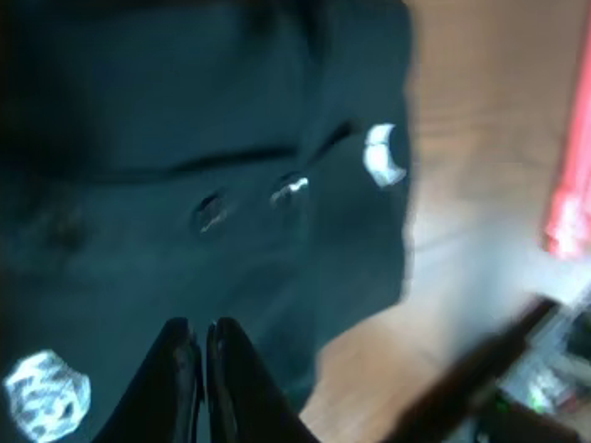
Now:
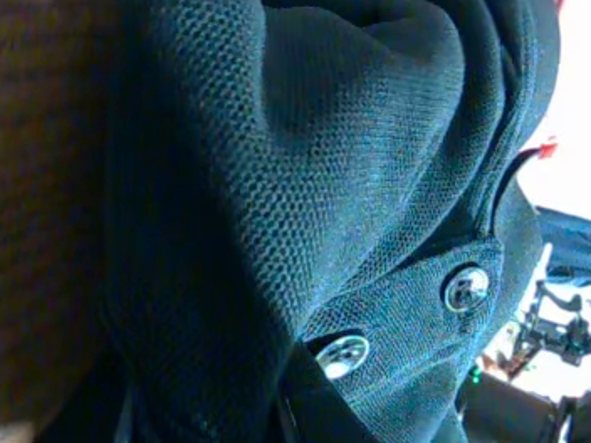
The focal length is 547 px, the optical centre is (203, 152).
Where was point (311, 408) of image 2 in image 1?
on the gripper
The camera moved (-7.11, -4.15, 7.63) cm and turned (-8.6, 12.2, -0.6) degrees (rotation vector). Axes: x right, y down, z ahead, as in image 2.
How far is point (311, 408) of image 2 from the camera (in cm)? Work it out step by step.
Match in image 1: it moves with the camera, so can't triangulate
Depth by eye ≈ 6.5 cm
